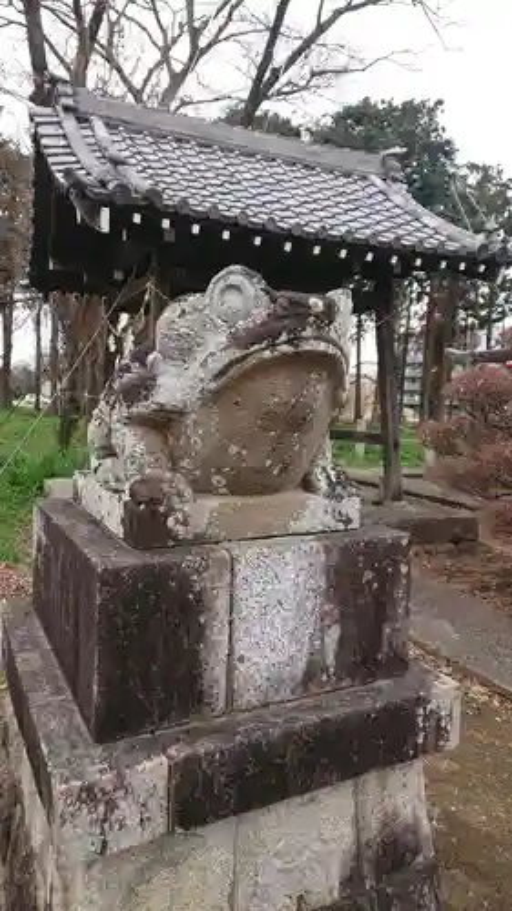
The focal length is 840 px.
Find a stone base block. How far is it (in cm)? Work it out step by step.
Location: (214, 620)
Edges: (42, 624), (407, 616)
Apparent size = √((407 - 42)² + (624 - 616)²) = 365 px
Physical size ≈ 96.0 cm
Depth = focal length × physical size / apparent size = 840 × 96.0 / 365 = 220.9 cm
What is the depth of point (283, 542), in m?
2.25
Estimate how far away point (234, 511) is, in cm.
222.4
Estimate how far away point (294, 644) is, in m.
2.25
